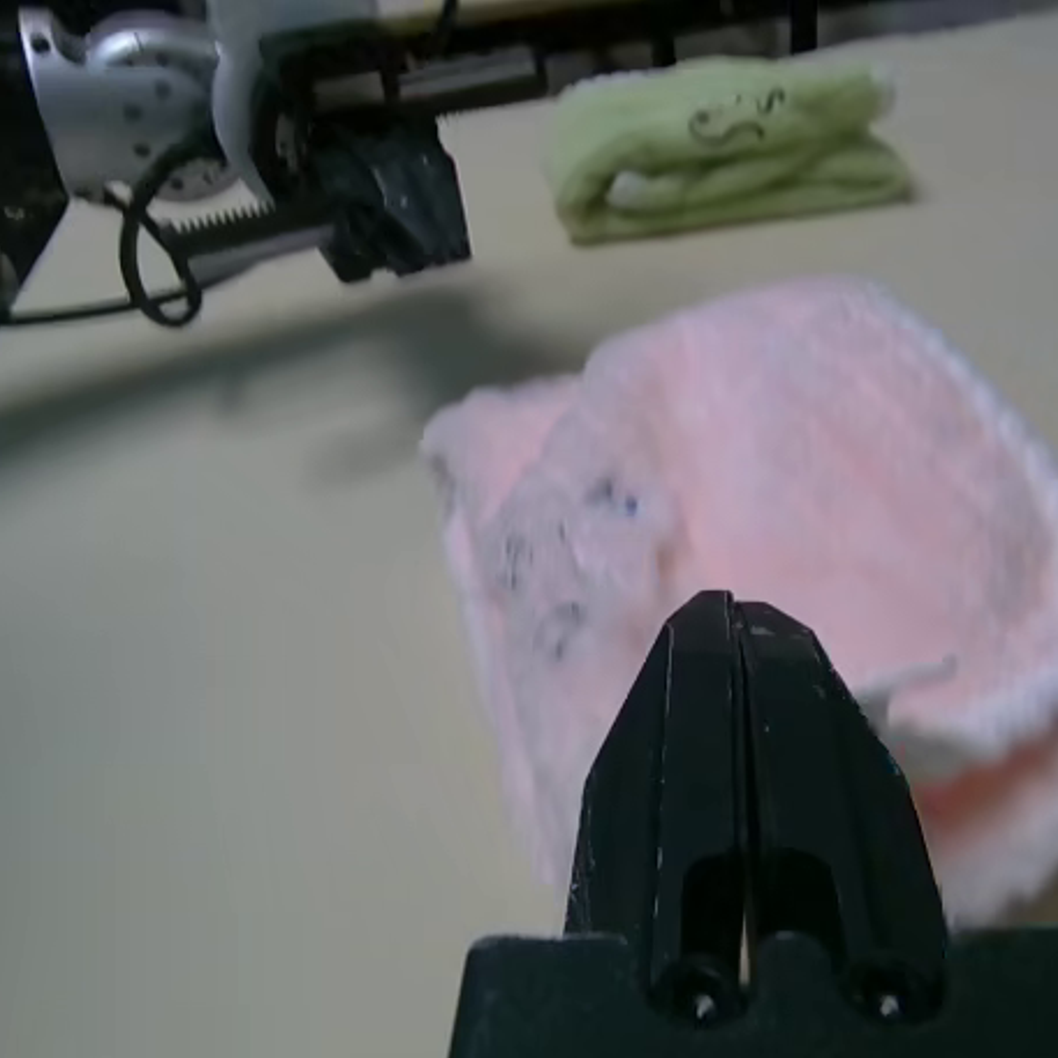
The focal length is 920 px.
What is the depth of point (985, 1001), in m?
0.061
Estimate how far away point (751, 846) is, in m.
0.082
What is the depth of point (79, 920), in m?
0.189
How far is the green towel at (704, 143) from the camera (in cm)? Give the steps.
True size ≈ 16.0 cm
Endpoints: (547, 166), (871, 120)
Apparent size = √((871 − 547)² + (166 − 120)²) = 327 px
Distance = focal length × true size ÷ apparent size = 920 × 16.0 ÷ 327 = 45.0 cm
